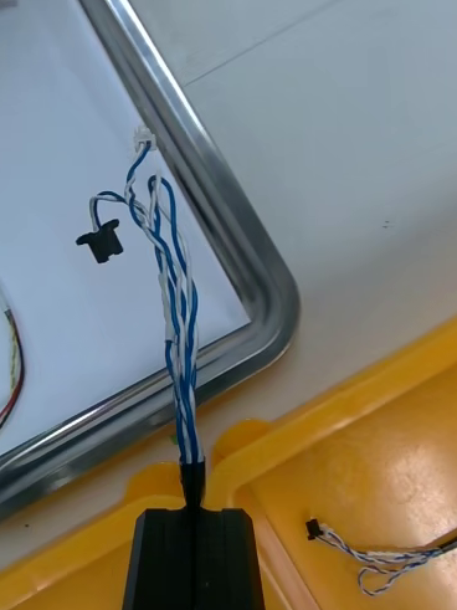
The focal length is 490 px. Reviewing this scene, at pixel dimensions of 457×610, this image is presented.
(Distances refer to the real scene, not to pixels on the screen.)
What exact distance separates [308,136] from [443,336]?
14.5 cm

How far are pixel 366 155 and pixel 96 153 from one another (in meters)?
0.170

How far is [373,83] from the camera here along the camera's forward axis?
30.8 centimetres

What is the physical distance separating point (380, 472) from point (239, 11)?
0.305m

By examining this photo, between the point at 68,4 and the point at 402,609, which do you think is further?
the point at 402,609

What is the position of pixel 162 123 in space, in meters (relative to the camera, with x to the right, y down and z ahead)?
(-0.040, -0.110, 0.291)

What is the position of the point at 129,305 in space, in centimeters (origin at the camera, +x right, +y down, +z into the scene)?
(-6.2, 0.0, 30.3)

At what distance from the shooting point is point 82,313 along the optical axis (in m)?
0.301

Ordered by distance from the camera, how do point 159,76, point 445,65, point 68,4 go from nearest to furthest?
point 159,76 < point 68,4 < point 445,65

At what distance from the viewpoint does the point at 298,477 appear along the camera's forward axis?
31.9cm

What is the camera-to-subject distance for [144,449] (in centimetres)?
31.2

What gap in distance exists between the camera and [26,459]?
0.299 metres

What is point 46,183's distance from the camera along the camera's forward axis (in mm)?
295

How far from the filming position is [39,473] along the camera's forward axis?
0.937 ft

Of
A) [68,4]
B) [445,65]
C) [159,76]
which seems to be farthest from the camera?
[445,65]

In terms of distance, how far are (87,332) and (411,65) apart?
26.4 centimetres

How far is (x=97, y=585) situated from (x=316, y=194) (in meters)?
0.284

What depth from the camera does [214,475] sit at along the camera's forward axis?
0.248 metres

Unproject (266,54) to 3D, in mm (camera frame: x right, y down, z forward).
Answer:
(24, -158, 302)

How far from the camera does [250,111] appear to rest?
0.304 meters

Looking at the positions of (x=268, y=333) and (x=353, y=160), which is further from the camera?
(x=353, y=160)

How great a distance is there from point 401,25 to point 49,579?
378 millimetres
